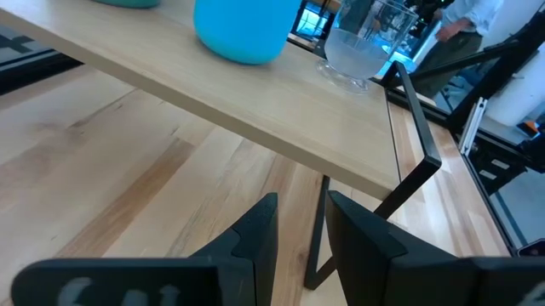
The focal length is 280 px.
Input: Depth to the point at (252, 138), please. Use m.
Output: About 0.186 m
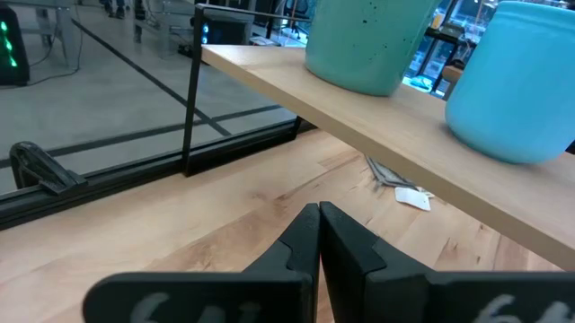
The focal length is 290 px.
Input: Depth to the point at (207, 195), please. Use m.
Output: About 0.320 m
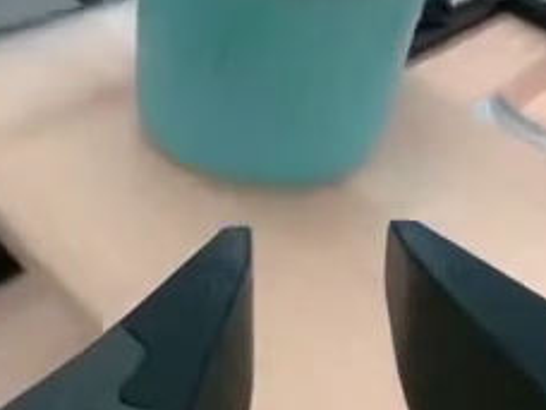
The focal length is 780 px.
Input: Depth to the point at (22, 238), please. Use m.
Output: About 0.250 m
